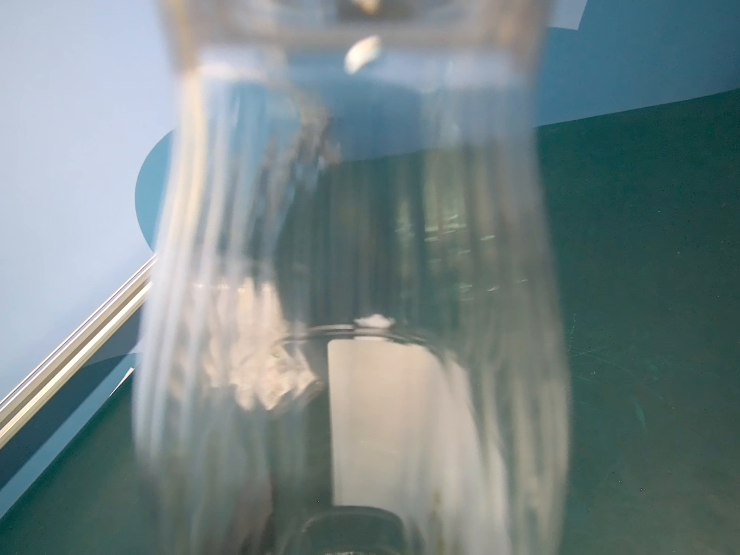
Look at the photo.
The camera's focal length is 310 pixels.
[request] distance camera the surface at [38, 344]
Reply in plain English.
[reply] The camera depth at the surface at [38, 344] is 0.372 m.
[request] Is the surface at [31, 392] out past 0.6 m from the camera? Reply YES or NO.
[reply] NO
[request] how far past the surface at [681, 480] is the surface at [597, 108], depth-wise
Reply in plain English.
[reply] In this image, the surface at [597, 108] is behind the surface at [681, 480] by roughly 0.260 m.
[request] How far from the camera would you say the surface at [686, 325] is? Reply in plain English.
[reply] Judging by eye, the surface at [686, 325] is 0.215 m from the camera.
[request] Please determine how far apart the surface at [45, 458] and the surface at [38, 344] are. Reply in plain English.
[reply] The distance from the surface at [45, 458] to the surface at [38, 344] is 0.137 m.
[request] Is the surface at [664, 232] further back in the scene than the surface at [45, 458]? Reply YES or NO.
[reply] NO
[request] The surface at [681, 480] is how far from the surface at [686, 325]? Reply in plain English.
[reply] A straight line from the surface at [686, 325] to the surface at [681, 480] would be 0.099 m long.
